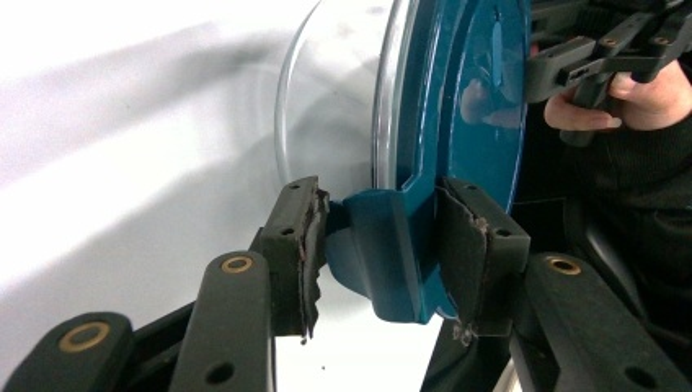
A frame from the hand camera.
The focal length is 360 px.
Calculate the distance from the spot at (288, 368) to the spot at (581, 152). Measure in metres.
0.304 meters
Give me the depth of the spot at (168, 201). Measure in metres.
0.134 meters
Could you estimate how far the spot at (609, 115) is from the camera in metres?
0.255 meters
Out of the spot at (25, 338) and the spot at (288, 368), which one is the farther away?
The spot at (288, 368)
Under 0.2 meters from the camera, the spot at (48, 62)?
Yes
Please compare the spot at (581, 152) and the spot at (268, 100) and say which is nearer to the camera.
The spot at (268, 100)
